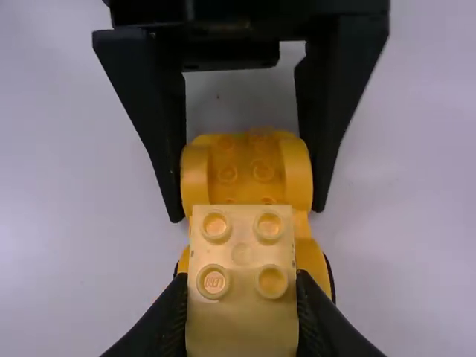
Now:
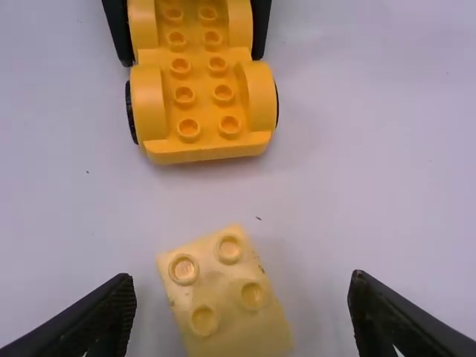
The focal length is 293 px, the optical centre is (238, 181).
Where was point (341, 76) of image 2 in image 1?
[414, 219]
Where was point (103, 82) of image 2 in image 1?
[154, 217]
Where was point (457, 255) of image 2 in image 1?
out of view
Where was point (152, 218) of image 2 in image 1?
out of view
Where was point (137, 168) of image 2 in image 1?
hidden
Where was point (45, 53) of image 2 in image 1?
[105, 179]
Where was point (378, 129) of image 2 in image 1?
[457, 301]
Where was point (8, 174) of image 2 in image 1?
[62, 322]
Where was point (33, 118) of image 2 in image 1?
[88, 257]
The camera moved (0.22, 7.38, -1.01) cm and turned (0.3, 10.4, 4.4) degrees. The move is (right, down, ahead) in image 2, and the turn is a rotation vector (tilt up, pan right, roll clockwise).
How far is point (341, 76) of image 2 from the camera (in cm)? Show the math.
In image 1: (414, 219)
Lens distortion: small
With the camera's turn undone = (414, 219) rotated by (-0.3, -10.4, -4.4) degrees = (350, 207)
Disparity in y = 207 - 76 = 131 px
Pixels from centre = 207 - 181 = 26 px
Depth = (focal length · move down - pixels from centre · move ahead) / disparity = (293 · 7.38 - 26 · (-1.01)) / 131 = (2162.34 - (-26.26)) / 131 = 2188.6 / 131 = 16.7 cm
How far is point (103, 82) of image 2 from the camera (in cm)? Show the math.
In image 1: (154, 217)
Lens distortion: small
With the camera's turn undone = (154, 217) rotated by (-0.3, -10.4, -4.4) degrees = (96, 230)
Disparity in y = 230 - 82 = 148 px
Pixels from centre = 230 - 181 = 49 px
Depth = (focal length · move down - pixels from centre · move ahead) / disparity = (293 · 7.38 - 49 · (-1.01)) / 148 = (2162.34 - (-49.49)) / 148 = 2211.83 / 148 = 14.9 cm
